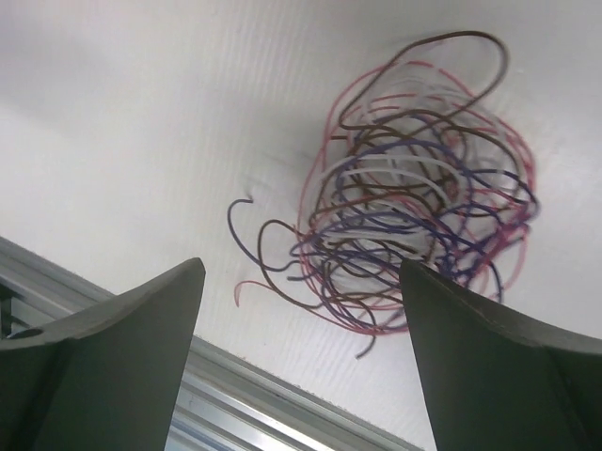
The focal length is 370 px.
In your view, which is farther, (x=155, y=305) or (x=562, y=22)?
(x=562, y=22)

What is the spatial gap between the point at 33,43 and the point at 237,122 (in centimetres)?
15.0

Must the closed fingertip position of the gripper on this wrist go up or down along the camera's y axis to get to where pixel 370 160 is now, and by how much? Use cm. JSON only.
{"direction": "up", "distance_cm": 5.4}

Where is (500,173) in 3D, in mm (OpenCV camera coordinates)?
(105, -27, 196)

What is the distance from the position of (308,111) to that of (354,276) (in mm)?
105

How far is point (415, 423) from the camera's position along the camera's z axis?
0.257m

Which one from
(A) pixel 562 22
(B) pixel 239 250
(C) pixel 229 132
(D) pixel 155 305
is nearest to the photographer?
(D) pixel 155 305

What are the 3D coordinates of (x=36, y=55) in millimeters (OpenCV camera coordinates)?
(-178, -112, 243)

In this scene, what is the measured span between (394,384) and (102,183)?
24.9 cm

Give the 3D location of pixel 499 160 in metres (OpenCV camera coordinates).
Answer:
(0.104, -0.034, 0.195)

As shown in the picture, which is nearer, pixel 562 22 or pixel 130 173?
pixel 562 22

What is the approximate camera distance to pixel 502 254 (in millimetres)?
208

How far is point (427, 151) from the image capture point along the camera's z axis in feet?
0.659

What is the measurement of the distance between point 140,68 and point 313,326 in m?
0.201

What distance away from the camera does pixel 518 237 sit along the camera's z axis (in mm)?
203

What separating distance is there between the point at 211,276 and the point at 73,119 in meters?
0.143

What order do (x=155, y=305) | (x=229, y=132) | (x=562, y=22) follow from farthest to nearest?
(x=229, y=132) > (x=562, y=22) > (x=155, y=305)

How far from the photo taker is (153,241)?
264 mm

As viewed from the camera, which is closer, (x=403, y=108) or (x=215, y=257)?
(x=403, y=108)

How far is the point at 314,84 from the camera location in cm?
20.6

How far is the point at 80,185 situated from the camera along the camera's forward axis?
0.872 feet

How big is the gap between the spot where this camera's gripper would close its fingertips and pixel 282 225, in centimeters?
8.8

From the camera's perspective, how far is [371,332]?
24.3cm

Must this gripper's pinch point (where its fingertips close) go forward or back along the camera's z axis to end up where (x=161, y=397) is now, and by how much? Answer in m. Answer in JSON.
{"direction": "back", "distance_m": 0.041}

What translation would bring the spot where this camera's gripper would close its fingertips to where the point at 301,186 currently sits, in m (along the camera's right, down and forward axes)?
(0.000, -0.041, 0.075)

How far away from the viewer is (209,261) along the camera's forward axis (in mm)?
257

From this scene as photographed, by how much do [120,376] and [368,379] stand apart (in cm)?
20.4
